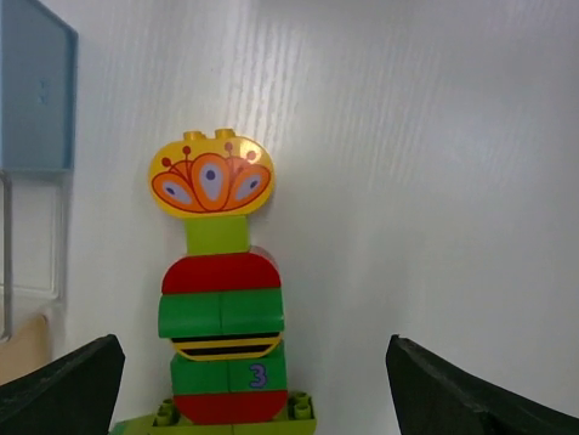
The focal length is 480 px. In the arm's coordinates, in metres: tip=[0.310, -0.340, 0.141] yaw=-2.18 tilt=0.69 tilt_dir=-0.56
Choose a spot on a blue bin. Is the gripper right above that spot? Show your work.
Blue bin: at (37, 89)
Going straight down, the gripper lands at: (267, 291)
Error right in the picture ≈ -0.105 m
Error up in the picture ≈ 0.098 m
Picture right, in the arm's axes = (cos(yaw), sin(yaw)) = (cos(-2.18), sin(-2.18)) = (-0.572, -0.820)
Picture up, in the arm's axes = (-sin(yaw), cos(yaw)) = (0.820, -0.572)
Move = error right · picture right + error up · picture up = -0.105 · (-0.572, -0.820) + 0.098 · (0.820, -0.572) = (0.140, 0.030) m
Goal = tip + move = (0.310, -0.340) + (0.140, 0.030) = (0.450, -0.310) m
Distance to move = √(0.140² + 0.030²) = 0.143 m
Lined up (within 0.02 m)? 0.143 ≥ 0.02, so no
